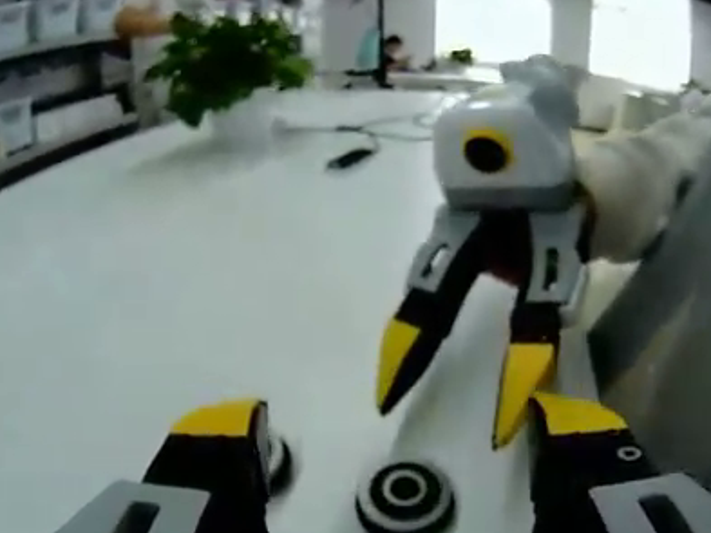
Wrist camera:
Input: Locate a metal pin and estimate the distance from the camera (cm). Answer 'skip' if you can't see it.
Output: skip
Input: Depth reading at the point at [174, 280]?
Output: 34 centimetres
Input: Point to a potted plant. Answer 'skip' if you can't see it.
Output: [227, 62]
